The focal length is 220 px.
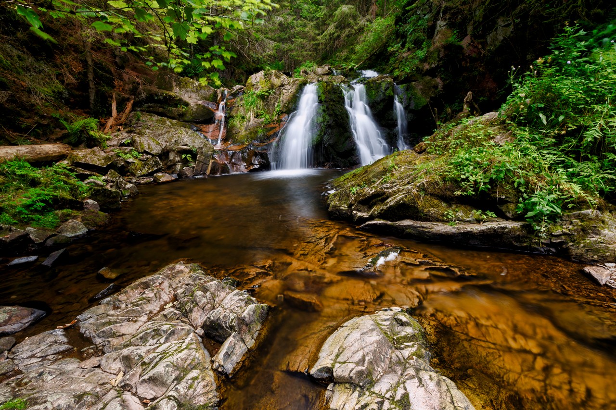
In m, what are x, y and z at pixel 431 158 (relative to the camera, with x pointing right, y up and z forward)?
(2.70, 1.02, 4.71)

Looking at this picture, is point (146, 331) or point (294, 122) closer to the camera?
point (146, 331)

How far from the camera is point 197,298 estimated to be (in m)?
2.45

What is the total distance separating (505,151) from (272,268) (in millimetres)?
4142

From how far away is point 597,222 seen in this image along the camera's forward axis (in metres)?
2.82

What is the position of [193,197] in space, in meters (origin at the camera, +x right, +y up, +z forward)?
(-3.70, 0.25, 7.00)

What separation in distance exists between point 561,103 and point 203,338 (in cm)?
589

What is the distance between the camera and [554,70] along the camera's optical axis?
363 cm

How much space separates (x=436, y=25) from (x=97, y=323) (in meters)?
16.0

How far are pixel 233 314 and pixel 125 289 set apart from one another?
1.59 metres

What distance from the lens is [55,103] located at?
8078 mm

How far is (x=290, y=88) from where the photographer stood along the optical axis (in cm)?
1245

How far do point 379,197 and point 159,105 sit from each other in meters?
12.9

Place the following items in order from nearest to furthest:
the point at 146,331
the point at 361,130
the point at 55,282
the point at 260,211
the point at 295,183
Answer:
the point at 146,331
the point at 55,282
the point at 260,211
the point at 295,183
the point at 361,130

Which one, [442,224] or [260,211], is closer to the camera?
[442,224]

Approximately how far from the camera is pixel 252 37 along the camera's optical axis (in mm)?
15109

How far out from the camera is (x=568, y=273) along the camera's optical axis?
8.66 ft

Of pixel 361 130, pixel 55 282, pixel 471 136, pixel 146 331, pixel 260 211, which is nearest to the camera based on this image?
pixel 146 331

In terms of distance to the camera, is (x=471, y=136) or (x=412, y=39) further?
(x=412, y=39)

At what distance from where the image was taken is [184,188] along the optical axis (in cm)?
807

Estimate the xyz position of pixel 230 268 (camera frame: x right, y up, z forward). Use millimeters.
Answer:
(-1193, -975, 3320)

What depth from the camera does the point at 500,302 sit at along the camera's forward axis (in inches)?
93.0

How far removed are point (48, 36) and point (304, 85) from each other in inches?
472
